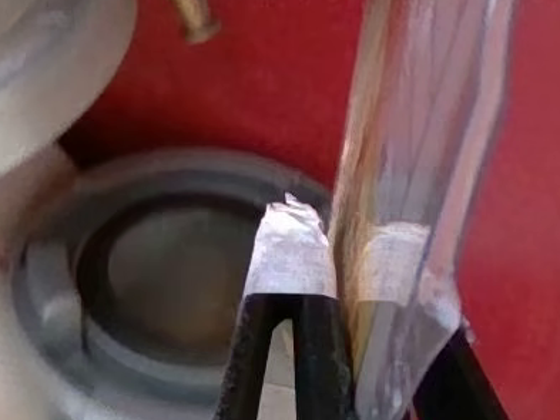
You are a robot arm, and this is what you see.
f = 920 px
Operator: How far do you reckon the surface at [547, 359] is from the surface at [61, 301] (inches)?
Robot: 6.9 in
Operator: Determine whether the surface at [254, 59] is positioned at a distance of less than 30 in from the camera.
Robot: yes
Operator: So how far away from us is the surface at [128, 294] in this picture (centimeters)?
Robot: 25.1 cm
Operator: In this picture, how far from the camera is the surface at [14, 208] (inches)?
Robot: 10.4 in
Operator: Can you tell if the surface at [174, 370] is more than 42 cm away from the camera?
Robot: no
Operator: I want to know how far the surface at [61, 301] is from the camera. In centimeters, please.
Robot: 23.7 cm
